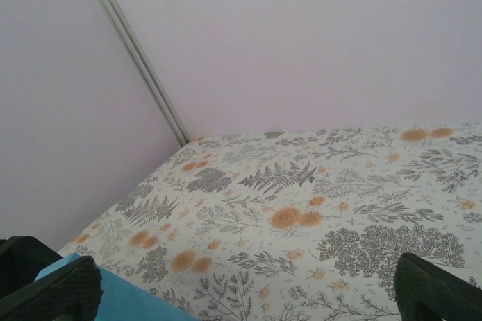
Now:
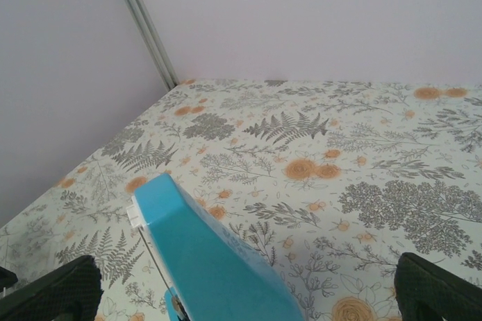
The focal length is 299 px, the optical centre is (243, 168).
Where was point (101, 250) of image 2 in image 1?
hidden
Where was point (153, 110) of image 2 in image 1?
[164, 167]
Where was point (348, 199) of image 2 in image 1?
[327, 246]
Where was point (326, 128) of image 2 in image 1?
[314, 176]
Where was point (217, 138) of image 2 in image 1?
[214, 190]
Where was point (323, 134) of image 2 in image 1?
[311, 181]
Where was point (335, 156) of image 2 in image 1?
[319, 203]
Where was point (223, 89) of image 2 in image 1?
[226, 143]
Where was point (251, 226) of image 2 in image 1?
[233, 276]
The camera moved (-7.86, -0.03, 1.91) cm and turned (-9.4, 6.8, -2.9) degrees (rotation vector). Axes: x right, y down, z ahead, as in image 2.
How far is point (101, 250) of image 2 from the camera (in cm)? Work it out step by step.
In image 1: hidden, so can't triangulate
Depth ≈ 43.5 cm
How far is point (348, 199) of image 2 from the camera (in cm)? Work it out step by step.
In image 1: (327, 246)
Lens distortion: small
Without the rotation = (327, 246) rotated by (9.4, -6.8, 2.9) degrees = (285, 197)
Disparity in x = 285 − 348 = -63 px
Pixels from centre = 285 − 243 = 42 px
Depth = (focal length × move right − pixels from centre × move ahead) / disparity = (299 × (-7.86) − 42 × 1.91) / (-63) = (-2350.14 − 80.22) / (-63) = -2430.36 / (-63) = 38.6 cm
